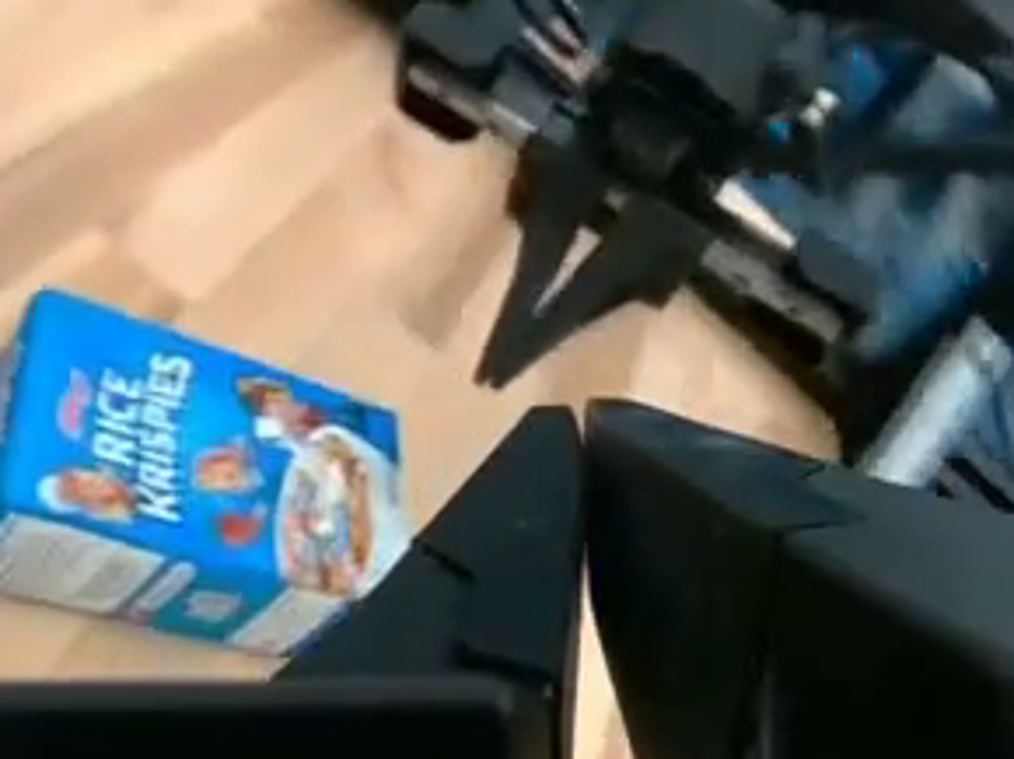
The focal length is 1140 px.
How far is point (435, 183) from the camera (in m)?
0.664
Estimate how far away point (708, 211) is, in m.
0.383
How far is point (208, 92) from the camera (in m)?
0.566
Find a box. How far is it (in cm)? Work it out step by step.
Pixel: (166, 477)
Edges: (145, 625), (235, 353)
Size in pixels = √((235 - 145)² + (625 - 353)²) = 287 px
Real size ≈ 9.0 cm
Depth = focal length · real size / size in pixels = 1140 · 9.0 / 287 = 35.7 cm
